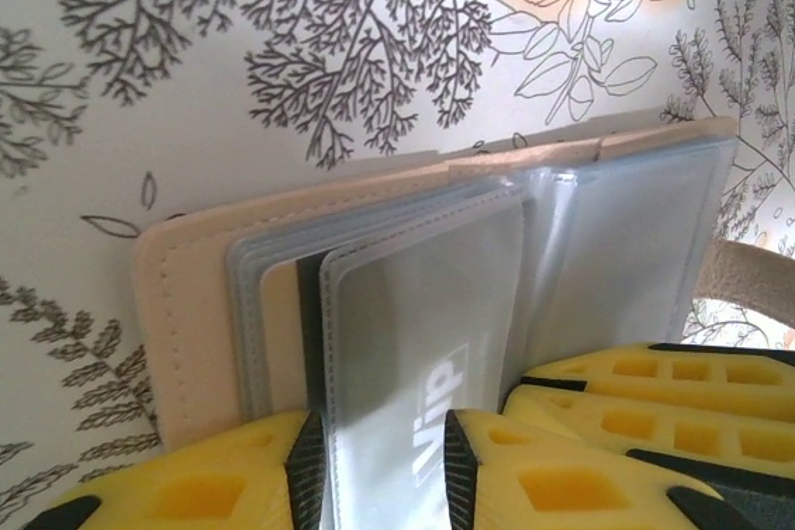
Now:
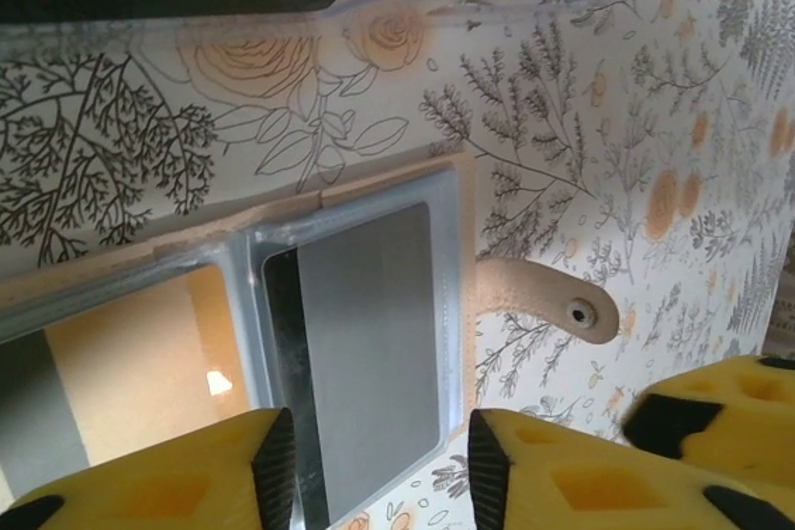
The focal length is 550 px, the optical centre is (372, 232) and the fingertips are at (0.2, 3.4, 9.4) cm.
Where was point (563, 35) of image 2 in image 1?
out of view
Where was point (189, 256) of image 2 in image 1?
[477, 186]
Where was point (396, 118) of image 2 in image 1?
[647, 58]
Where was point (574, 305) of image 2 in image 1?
out of view
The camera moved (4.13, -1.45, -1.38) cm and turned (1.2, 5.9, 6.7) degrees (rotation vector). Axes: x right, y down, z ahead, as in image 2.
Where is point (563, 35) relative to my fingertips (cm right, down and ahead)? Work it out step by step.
Match in image 1: out of view, so can't triangulate
Estimated depth ≈ 20.1 cm
Right of the camera ≈ 7.1 cm
Down from the camera ≈ -7.3 cm
Offset = (right, down, depth) - fingertips = (7.1, -7.3, 20.1) - (0.2, 3.4, 9.4) = (6.9, -10.7, 10.7) cm
If I closed now, would that point be between the fingertips? no
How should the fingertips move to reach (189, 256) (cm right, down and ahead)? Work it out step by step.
Match in image 1: (477, 186)
Lens distortion: small
Corrected for the turn = (477, 186) rotated by (-1.2, -5.9, -6.7) degrees = (414, 190)
Disparity in x = 414 - 189 = 225 px
Pixels from centre = 414 - 372 = 42 px
Depth = (focal length × move right - pixels from centre × move ahead) / disparity = (550 × 4.13 - 42 × (-1.38)) / 225 = (2271.5 - (-57.96)) / 225 = 2329.46 / 225 = 10.4 cm
Right of the camera = (x - centre x) × depth / focal length = (189 - 372) × 10.4 / 550 = -3.5 cm
Down from the camera = (y - centre y) × depth / focal length = (256 - 232) × 10.4 / 550 = 0.5 cm
Offset = (right, down, depth) - fingertips = (-3.5, 0.5, 10.4) - (0.2, 3.4, 9.4) = (-3.7, -2.9, 1.0) cm
If I closed now, would that point be between the fingertips? no
